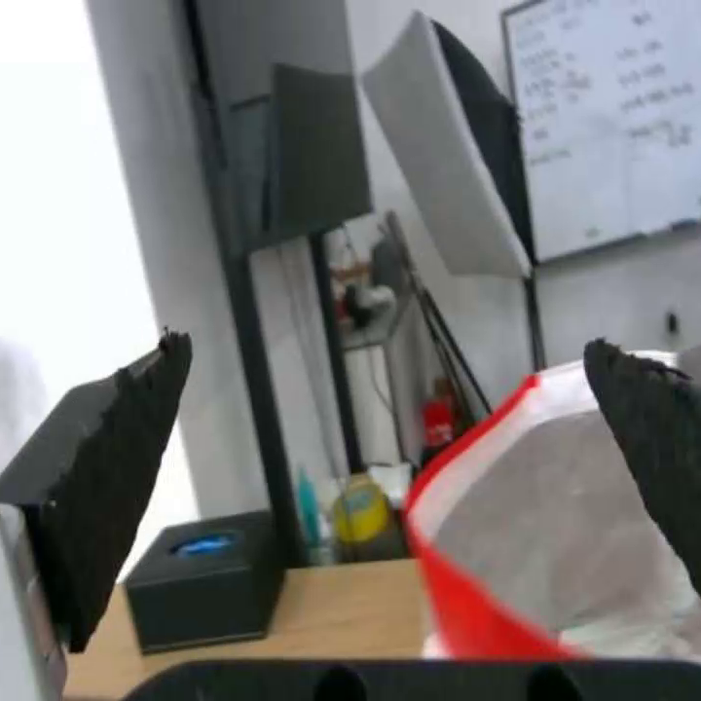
Question: What's the biggest dimension of the small black box?
Answer: 223 mm

Question: Find the distance between the small black box and the camera.
Answer: 646 mm

